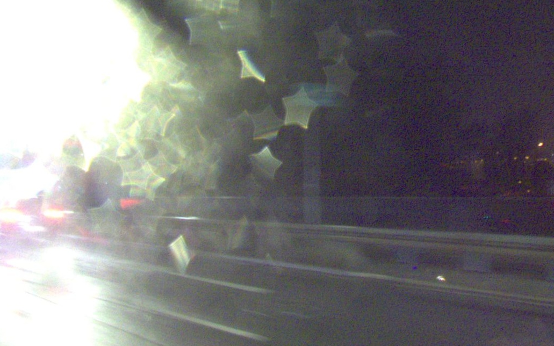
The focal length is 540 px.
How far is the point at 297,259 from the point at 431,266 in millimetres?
2718

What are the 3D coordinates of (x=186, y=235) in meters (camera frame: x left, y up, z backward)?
(2.84, -1.92, -17.05)

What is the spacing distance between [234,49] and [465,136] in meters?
51.2

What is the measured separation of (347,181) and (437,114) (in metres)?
34.2

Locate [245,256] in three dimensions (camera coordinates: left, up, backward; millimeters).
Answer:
(666, -1766, -11620)

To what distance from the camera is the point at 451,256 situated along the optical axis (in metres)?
9.85

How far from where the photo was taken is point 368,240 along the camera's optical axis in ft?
31.8

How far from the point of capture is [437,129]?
5179 cm

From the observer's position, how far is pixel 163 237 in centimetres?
1533

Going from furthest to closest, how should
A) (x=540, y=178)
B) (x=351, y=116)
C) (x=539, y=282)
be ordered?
(x=540, y=178) > (x=351, y=116) > (x=539, y=282)

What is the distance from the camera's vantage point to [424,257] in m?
10.1

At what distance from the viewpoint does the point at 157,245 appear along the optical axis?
1445cm

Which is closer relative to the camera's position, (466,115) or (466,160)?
(466,160)

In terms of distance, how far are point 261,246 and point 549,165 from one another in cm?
5735

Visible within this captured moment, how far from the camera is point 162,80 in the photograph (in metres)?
29.2

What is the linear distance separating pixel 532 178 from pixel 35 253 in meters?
57.4

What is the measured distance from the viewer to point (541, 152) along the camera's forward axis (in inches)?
2369

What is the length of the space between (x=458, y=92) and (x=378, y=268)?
45.3 meters

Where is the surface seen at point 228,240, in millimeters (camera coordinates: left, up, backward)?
(1188, -1625, -13283)

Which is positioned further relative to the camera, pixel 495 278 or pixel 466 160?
pixel 466 160

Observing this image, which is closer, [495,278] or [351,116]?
[495,278]

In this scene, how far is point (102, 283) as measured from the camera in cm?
2534

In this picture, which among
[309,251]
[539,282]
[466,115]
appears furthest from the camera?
[466,115]
